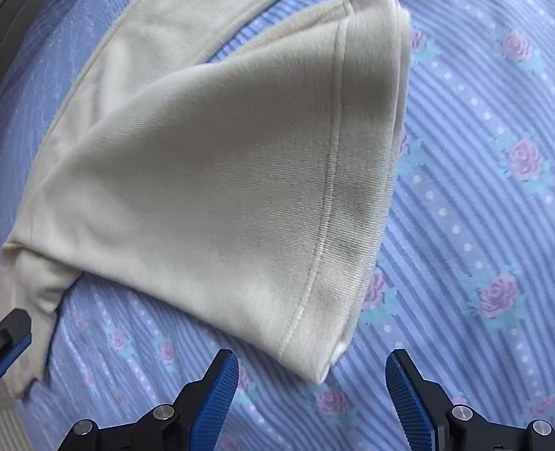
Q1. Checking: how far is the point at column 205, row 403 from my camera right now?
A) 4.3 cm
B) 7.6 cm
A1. B) 7.6 cm

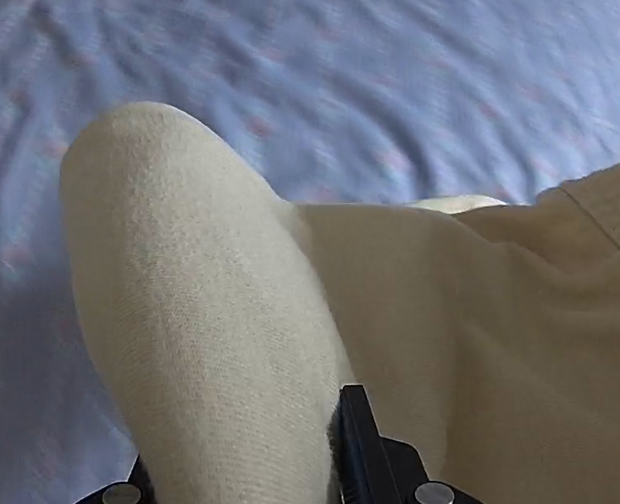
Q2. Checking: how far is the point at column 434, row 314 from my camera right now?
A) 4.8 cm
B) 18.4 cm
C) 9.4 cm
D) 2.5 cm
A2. B) 18.4 cm

